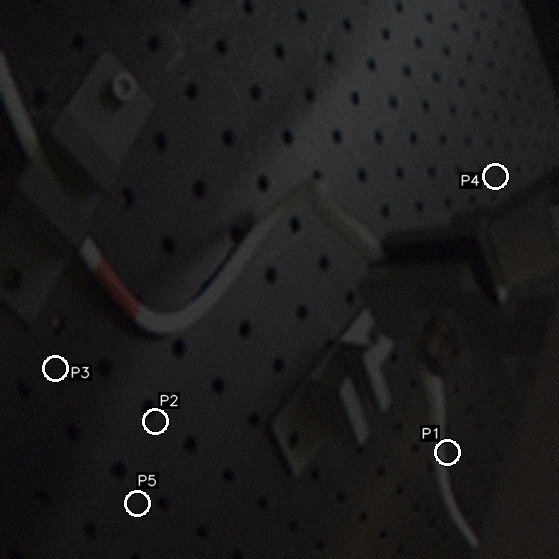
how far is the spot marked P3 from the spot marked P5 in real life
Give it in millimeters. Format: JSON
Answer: {"estimate_mm": 60}
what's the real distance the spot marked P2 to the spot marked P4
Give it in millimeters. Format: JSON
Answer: {"estimate_mm": 308}
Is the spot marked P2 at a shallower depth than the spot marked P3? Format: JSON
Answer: {"estimate": false}
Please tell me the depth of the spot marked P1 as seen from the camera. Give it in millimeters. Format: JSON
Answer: {"estimate_mm": 324}
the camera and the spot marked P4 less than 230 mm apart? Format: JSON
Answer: {"estimate": false}
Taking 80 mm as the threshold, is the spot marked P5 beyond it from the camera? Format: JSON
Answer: {"estimate": true}
